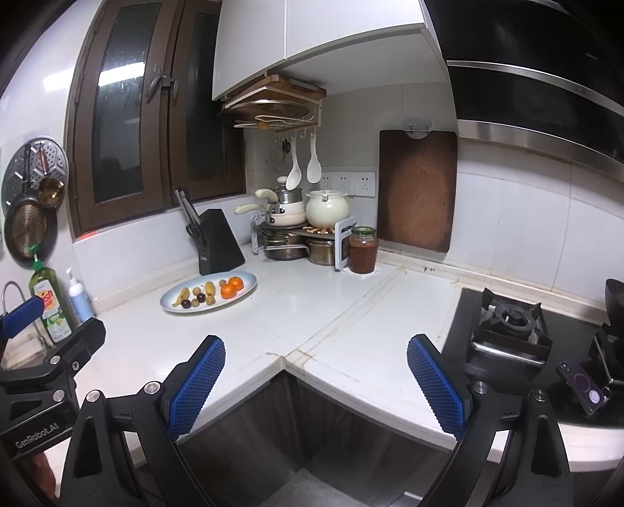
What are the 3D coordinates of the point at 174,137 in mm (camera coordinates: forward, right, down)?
(695, -530, -494)

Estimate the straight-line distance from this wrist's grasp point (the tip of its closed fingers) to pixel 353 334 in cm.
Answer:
40.5

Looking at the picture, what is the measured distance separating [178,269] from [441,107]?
3.498 ft

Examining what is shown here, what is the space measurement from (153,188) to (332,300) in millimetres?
709

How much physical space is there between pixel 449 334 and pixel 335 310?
289 millimetres

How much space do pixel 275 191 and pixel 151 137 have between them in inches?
20.57

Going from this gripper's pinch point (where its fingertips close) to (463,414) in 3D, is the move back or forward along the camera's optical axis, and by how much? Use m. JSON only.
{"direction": "back", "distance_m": 0.071}

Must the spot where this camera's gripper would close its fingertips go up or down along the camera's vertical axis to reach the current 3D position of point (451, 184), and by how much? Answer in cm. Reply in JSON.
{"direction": "up", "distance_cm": 29.4}

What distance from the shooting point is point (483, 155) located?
21.19 inches

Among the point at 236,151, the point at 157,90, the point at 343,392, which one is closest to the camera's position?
the point at 343,392

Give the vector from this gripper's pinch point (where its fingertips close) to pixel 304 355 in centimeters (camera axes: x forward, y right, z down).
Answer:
(32.5, -2.4, 13.5)

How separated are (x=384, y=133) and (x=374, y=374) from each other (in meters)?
0.728

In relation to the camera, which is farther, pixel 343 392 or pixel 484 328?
pixel 484 328

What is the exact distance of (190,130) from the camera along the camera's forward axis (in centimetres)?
74.1

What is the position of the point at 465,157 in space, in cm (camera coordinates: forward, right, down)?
(57.9, 46.4, -34.0)

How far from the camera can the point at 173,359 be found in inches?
16.52

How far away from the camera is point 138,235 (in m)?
0.645

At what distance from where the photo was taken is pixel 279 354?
45.6 cm

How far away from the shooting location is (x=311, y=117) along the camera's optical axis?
2.461ft

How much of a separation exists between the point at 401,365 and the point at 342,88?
899 millimetres

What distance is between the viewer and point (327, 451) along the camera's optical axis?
21.38 inches

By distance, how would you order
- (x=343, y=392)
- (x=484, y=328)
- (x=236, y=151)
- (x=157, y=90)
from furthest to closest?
(x=236, y=151), (x=157, y=90), (x=484, y=328), (x=343, y=392)

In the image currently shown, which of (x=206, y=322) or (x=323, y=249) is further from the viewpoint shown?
(x=323, y=249)

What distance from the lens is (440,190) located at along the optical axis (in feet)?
2.144

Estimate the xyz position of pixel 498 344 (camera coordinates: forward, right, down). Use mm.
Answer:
(377, 384, 160)

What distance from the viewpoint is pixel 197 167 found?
82.1 centimetres
